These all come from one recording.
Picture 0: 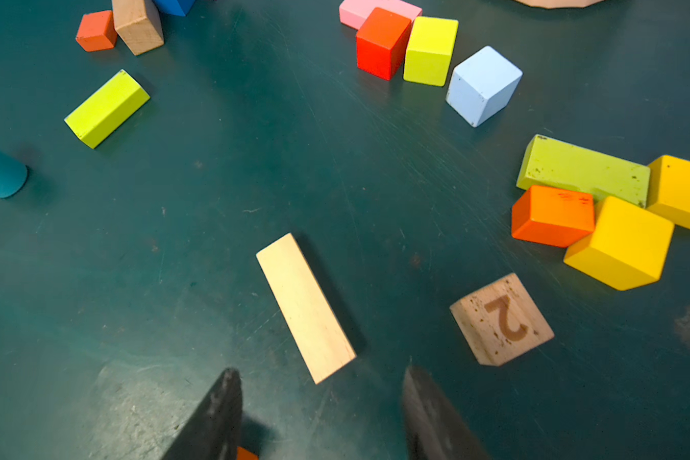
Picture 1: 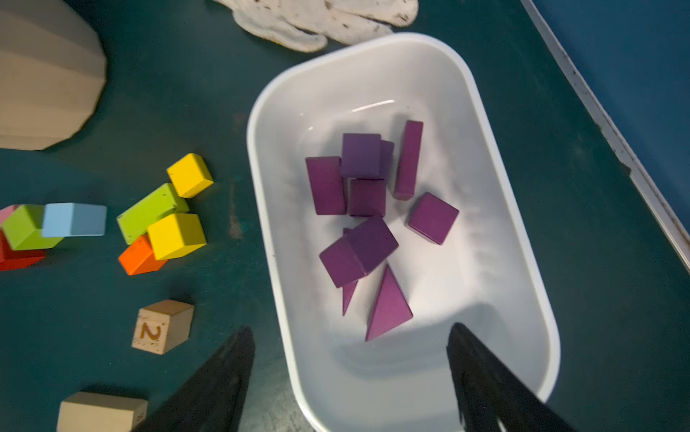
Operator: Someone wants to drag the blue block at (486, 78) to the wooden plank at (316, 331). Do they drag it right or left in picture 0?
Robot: Left
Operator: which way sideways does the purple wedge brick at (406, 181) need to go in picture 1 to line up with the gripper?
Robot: Left
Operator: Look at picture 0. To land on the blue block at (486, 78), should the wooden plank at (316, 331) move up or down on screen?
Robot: Up
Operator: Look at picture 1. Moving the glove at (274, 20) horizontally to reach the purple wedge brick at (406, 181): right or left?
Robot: Right
